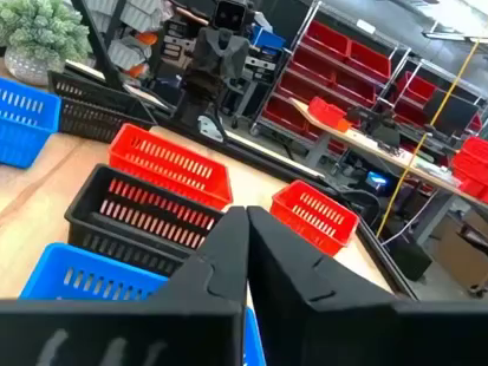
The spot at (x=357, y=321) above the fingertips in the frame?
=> no
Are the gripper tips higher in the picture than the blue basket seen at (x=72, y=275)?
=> yes
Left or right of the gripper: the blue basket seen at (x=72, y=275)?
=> left
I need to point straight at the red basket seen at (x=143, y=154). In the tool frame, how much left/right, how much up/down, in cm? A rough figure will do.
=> left 10cm, down 12cm
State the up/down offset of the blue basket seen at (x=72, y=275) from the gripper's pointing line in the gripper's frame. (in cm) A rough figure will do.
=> down 11cm
